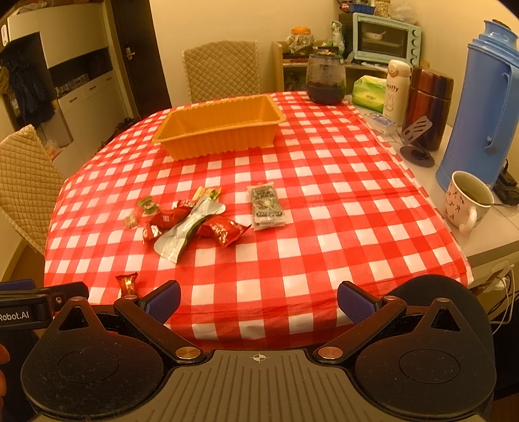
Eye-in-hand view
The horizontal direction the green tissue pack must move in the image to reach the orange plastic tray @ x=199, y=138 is left.
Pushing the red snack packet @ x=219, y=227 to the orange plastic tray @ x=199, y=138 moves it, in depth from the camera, farther
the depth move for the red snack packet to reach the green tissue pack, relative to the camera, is farther
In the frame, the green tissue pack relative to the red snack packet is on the right.
